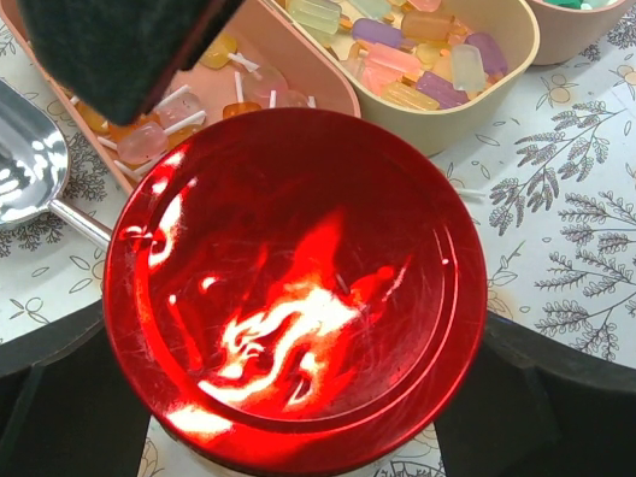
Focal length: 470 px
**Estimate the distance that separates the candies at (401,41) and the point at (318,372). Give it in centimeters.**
about 23 centimeters

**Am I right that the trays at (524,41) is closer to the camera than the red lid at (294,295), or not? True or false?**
false

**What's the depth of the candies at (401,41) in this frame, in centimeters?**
about 26 centimeters

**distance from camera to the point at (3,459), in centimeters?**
about 6 centimeters

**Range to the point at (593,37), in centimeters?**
about 25 centimeters

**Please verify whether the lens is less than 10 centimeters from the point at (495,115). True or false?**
false

